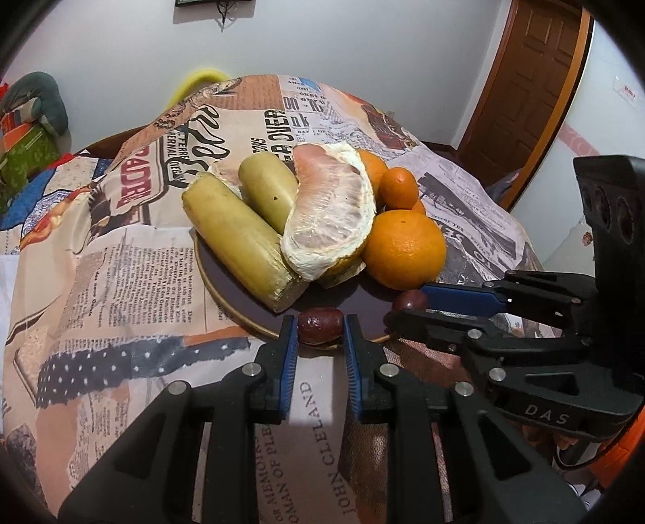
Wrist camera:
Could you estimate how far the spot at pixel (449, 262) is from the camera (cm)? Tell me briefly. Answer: Roughly 20.3 centimetres from the viewpoint.
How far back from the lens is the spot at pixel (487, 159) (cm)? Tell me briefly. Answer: It's about 166.8 centimetres away.
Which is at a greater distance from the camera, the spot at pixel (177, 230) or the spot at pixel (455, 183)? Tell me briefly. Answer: The spot at pixel (455, 183) is further away.
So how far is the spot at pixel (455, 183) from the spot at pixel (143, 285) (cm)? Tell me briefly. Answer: Straight line: 42.5 centimetres.
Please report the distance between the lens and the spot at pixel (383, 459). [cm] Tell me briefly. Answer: About 9.5 centimetres from the camera.
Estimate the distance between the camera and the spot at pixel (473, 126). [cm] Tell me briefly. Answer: Approximately 169.0 centimetres.
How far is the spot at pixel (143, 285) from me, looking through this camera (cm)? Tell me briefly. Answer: It's about 13.6 centimetres away.
